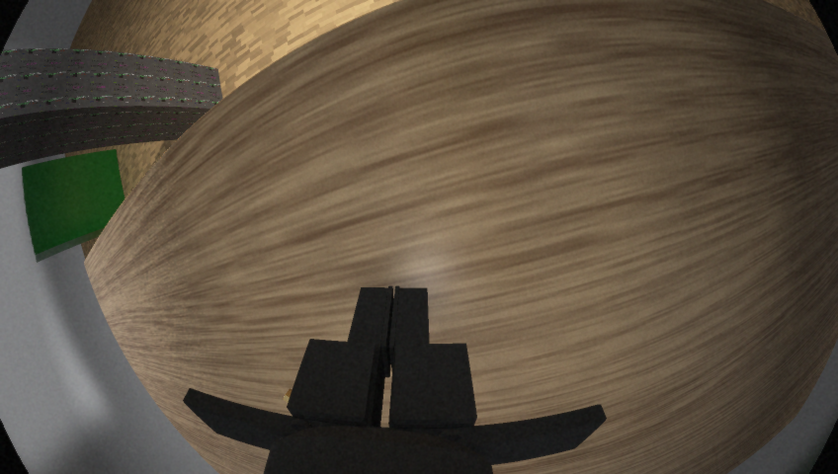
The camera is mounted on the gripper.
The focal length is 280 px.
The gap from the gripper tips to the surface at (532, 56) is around 4.5 inches.
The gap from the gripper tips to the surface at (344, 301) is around 1.1 inches.
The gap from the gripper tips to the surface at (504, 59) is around 4.2 inches.
